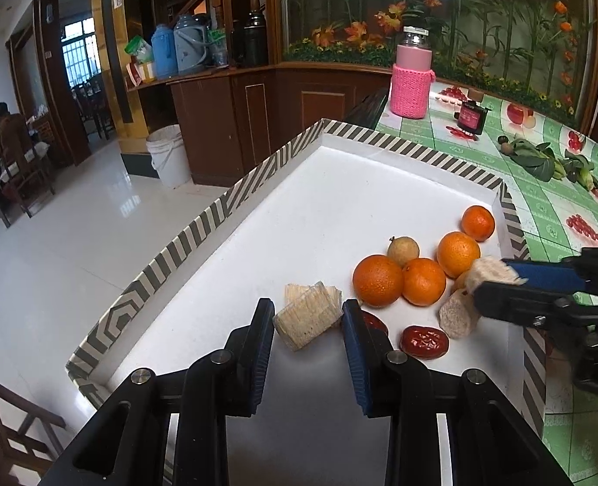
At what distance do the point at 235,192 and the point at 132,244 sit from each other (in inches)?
57.22

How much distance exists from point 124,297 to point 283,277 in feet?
0.327

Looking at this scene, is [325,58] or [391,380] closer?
[391,380]

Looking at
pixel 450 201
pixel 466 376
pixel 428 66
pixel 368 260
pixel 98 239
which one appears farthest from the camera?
pixel 98 239

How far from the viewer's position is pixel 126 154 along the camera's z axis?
5.805 ft

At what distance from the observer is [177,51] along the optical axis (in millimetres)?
1058

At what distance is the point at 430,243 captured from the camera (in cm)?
20.0

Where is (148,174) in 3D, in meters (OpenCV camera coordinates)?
(-1.180, -0.534, 1.822)

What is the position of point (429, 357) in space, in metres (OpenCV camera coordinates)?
(0.072, 0.064, 0.126)

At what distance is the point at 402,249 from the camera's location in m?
0.166

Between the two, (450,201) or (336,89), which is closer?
(450,201)

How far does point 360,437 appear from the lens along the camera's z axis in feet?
0.342

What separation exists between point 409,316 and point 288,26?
4.878 ft

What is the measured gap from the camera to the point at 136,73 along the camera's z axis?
1238 millimetres

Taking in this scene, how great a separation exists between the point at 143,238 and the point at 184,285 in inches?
56.81

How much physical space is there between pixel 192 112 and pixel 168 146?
334 millimetres

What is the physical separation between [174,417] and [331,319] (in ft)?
0.288

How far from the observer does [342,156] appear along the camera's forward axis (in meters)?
0.295

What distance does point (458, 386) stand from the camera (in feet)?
0.208

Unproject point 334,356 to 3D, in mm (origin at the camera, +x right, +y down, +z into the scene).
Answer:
(19, 62, 137)

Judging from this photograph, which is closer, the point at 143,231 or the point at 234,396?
the point at 234,396

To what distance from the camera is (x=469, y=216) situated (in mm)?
197

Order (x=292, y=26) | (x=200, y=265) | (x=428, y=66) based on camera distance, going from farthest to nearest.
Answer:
(x=292, y=26), (x=428, y=66), (x=200, y=265)
